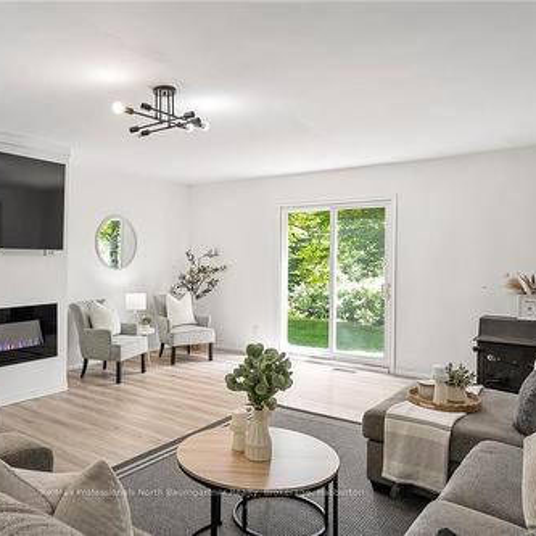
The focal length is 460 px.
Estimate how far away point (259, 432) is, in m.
2.164
